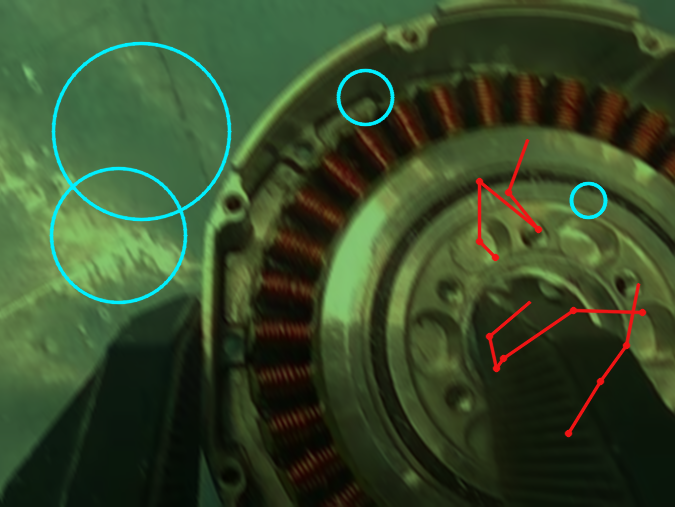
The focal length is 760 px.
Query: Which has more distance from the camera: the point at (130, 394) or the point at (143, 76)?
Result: The point at (143, 76)
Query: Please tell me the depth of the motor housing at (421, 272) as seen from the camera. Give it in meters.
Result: 0.100 m
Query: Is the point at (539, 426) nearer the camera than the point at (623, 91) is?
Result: Yes
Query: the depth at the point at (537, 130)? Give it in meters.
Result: 0.105 m
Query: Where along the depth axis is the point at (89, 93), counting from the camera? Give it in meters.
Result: 0.123 m
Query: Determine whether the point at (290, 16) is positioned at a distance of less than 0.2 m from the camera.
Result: Yes
